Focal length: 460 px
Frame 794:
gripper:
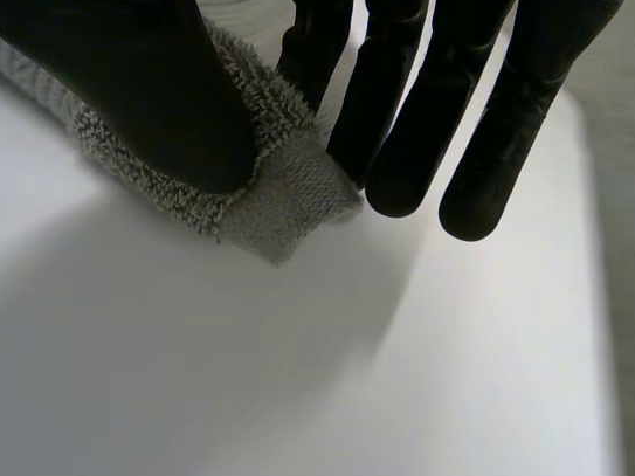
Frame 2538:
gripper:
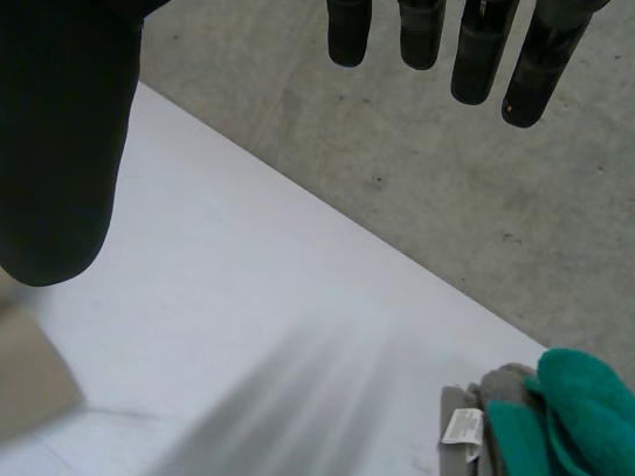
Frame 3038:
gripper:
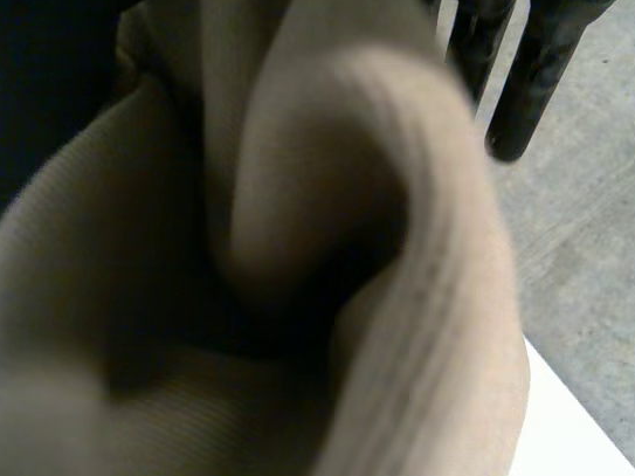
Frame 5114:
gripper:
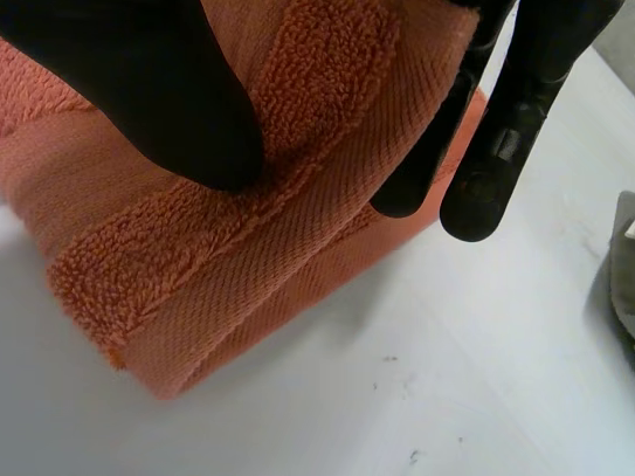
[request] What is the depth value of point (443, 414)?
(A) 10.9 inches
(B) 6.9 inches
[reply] (B)
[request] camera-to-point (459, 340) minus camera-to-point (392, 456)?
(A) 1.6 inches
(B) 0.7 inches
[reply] (A)
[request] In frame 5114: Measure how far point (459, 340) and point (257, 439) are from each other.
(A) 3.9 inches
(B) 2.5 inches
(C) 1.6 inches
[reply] (A)
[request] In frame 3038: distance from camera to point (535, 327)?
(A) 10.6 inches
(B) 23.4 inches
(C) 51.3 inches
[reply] (B)
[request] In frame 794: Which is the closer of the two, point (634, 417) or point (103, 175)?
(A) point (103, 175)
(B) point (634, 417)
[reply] (A)
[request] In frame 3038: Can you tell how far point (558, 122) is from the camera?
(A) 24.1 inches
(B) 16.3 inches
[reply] (A)
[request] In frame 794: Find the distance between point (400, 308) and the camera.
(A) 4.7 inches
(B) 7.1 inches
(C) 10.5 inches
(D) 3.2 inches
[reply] (B)
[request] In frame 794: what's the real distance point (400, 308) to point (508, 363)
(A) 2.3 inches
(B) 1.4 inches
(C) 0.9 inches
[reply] (A)
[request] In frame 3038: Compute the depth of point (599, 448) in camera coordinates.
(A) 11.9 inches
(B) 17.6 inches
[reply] (B)
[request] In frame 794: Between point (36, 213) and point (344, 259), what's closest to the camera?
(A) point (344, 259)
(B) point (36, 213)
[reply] (B)
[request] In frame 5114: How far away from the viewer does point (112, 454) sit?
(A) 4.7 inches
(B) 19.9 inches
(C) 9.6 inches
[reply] (A)
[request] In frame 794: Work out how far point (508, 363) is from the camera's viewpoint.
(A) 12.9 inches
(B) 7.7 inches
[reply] (B)
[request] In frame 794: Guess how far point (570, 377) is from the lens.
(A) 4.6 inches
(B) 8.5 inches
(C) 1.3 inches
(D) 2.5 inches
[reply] (B)
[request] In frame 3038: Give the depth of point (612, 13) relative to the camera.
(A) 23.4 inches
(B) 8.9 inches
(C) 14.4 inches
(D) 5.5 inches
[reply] (A)
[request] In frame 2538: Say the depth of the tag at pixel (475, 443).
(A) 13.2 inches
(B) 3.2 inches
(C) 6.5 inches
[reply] (A)
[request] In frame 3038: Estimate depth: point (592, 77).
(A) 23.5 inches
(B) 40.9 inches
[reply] (A)
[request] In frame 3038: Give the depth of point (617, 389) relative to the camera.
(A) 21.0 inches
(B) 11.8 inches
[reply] (A)
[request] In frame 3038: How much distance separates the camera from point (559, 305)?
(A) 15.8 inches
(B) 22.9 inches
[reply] (B)
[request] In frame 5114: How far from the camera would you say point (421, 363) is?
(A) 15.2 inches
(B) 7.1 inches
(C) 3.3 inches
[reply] (B)
